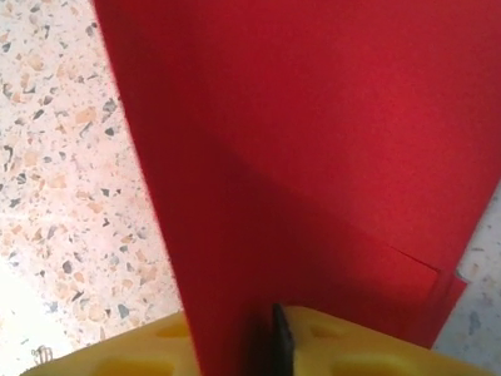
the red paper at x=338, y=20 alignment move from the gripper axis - 0.021 meters to the right / 0.049 meters up
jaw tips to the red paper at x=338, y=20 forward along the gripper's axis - 0.046 meters
